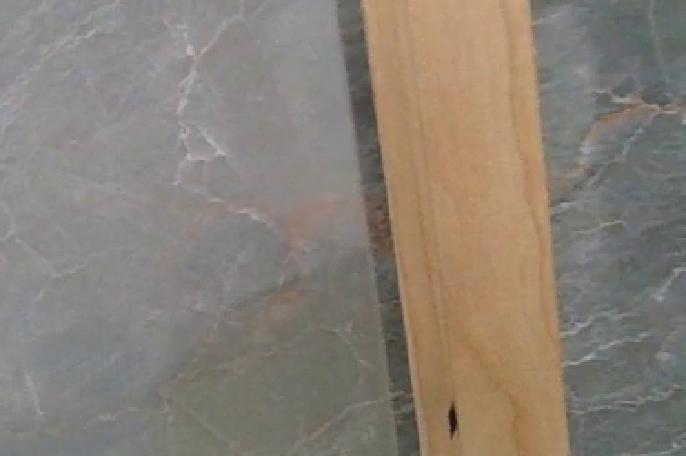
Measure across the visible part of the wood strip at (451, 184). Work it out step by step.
True size ≈ 2.2 cm
Opposite edges: (387, 191), (545, 175)
Size in the image = √((545 - 387)² + (191 - 175)²) = 159 px
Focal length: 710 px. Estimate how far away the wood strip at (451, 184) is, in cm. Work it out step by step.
Distance = focal length × true size / size in the image = 710 × 2.2 / 159 = 9.8 cm
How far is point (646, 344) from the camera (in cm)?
11.0
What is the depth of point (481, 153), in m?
0.092
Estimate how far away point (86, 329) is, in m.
0.127
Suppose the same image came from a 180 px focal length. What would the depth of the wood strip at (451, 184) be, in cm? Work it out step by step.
Distance = focal length × true size / size in the image = 180 × 2.2 / 159 = 2.5 cm
